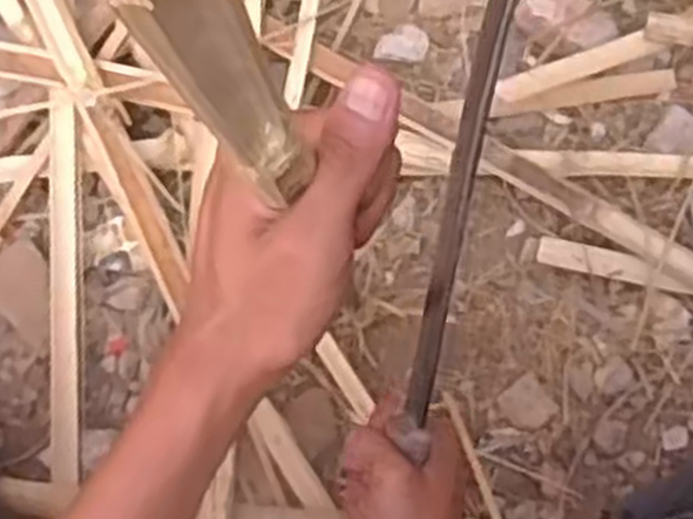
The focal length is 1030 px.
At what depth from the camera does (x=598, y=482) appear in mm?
906

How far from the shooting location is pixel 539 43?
37.81 inches

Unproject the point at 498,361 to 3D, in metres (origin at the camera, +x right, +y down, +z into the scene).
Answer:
(0.140, 0.094, 0.948)

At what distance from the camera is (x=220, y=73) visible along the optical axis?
232 millimetres

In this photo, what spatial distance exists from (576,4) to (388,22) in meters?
0.185

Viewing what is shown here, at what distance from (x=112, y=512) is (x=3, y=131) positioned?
665 mm

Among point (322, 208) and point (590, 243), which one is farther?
point (590, 243)

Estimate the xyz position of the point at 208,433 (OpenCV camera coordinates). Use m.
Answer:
(-0.050, 0.064, 0.385)

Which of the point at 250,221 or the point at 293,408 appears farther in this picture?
the point at 293,408

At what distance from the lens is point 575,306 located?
0.931m

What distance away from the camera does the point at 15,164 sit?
94.7 cm

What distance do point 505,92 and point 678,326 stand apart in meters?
0.262

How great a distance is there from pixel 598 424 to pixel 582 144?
0.261 meters

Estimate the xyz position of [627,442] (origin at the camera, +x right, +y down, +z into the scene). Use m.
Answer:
(0.249, 0.162, 0.908)

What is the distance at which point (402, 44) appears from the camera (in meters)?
1.005

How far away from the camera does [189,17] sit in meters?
0.200

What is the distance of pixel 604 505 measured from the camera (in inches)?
35.47

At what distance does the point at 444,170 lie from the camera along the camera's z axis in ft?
3.126

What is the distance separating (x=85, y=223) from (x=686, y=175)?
551 millimetres

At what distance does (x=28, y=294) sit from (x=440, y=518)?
488mm

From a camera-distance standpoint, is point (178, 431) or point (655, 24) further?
point (655, 24)
